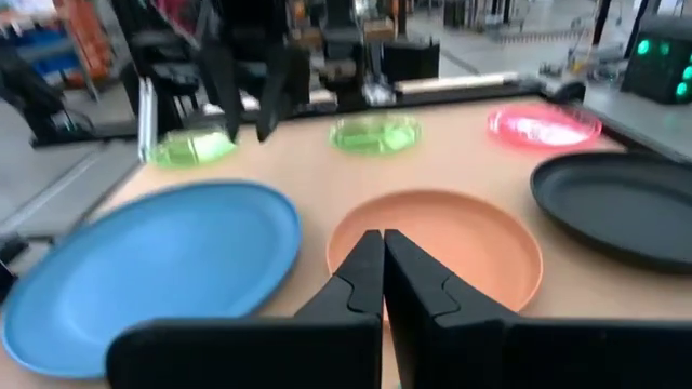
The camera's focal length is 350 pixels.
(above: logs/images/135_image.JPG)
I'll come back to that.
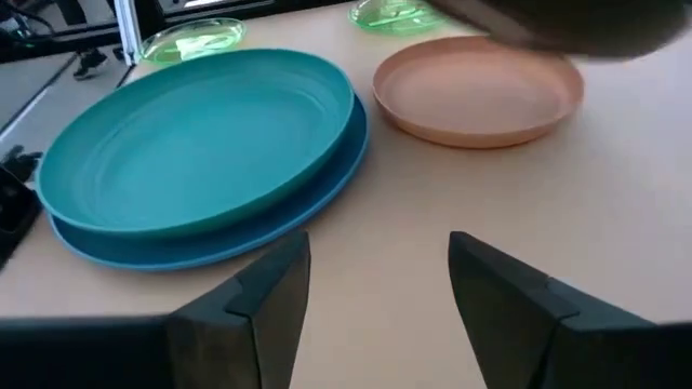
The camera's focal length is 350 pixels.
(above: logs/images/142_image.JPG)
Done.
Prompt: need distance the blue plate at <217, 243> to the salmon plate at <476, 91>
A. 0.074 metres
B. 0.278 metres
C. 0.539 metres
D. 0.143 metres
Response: B

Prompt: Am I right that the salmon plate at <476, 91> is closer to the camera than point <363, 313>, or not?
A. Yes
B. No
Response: B

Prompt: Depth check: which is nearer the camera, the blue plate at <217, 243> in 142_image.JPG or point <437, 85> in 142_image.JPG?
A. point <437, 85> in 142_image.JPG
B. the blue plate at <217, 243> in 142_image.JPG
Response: B

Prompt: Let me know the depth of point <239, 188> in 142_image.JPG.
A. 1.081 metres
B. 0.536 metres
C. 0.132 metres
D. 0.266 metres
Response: D

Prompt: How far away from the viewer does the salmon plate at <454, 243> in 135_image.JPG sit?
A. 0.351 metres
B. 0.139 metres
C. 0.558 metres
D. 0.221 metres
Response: A

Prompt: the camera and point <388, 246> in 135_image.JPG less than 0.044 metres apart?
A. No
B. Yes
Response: A

